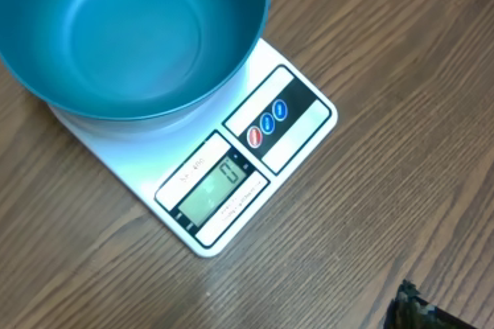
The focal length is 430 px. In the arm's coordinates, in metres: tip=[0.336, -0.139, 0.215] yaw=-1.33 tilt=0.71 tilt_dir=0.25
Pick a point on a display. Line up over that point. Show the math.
Display: at (226, 177)
Where the gripper would land: (184, 285)
Offset right in the image ≈ 0.030 m
Offset up in the image ≈ 0.075 m
Image right, in the arm's axes = (cos(yaw), sin(yaw)) = (cos(-1.33), sin(-1.33)) = (0.238, -0.971)
Image up, in the arm's axes = (-sin(yaw), cos(yaw)) = (0.971, 0.238)
Move = offset right × image right + offset up × image up = 0.030 × (0.238, -0.971) + 0.075 × (0.971, 0.238) = (0.080, -0.011) m
Target = tip + move = (0.336, -0.139) + (0.080, -0.011) = (0.416, -0.150) m
Distance to move = √(0.080² + (-0.011)²) = 0.081 m
Lined up to begin with (within 0.02 m)? 0.081 ≥ 0.02, so no
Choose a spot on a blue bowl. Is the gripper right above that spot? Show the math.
Blue bowl: at (126, 1)
Where the gripper would land: (184, 285)
Offset right in the image ≈ -0.044 m
Offset up in the image ≈ 0.199 m
Image right, in the arm's axes = (cos(yaw), sin(yaw)) = (cos(-1.33), sin(-1.33)) = (0.238, -0.971)
Image up, in the arm's axes = (-sin(yaw), cos(yaw)) = (0.971, 0.238)
Move = offset right × image right + offset up × image up = -0.044 × (0.238, -0.971) + 0.199 × (0.971, 0.238) = (0.183, 0.090) m
Target = tip + move = (0.336, -0.139) + (0.183, 0.090) = (0.519, -0.049) m
Distance to move = √(0.183² + 0.090²) = 0.204 m
Lined up (within 0.02 m)? 0.204 ≥ 0.02, so no
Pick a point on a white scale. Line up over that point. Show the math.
White scale: at (205, 160)
Where the gripper would land: (184, 285)
Offset right in the image ≈ 0.015 m
Offset up in the image ≈ 0.087 m
Image right, in the arm's axes = (cos(yaw), sin(yaw)) = (cos(-1.33), sin(-1.33)) = (0.238, -0.971)
Image up, in the arm's axes = (-sin(yaw), cos(yaw)) = (0.971, 0.238)
Move = offset right × image right + offset up × image up = 0.015 × (0.238, -0.971) + 0.087 × (0.971, 0.238) = (0.088, 0.006) m
Target = tip + move = (0.336, -0.139) + (0.088, 0.006) = (0.424, -0.133) m
Distance to move = √(0.088² + 0.006²) = 0.088 m
Lined up to begin with (within 0.02 m)? 0.088 ≥ 0.02, so no
